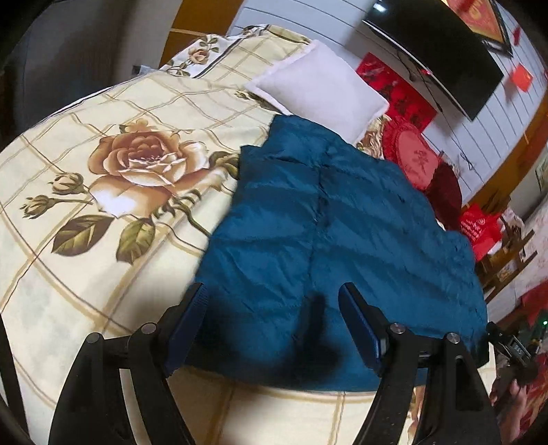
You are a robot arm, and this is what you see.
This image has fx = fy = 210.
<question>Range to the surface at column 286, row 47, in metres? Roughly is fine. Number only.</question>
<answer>0.58</answer>
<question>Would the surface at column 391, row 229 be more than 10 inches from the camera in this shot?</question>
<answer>no</answer>
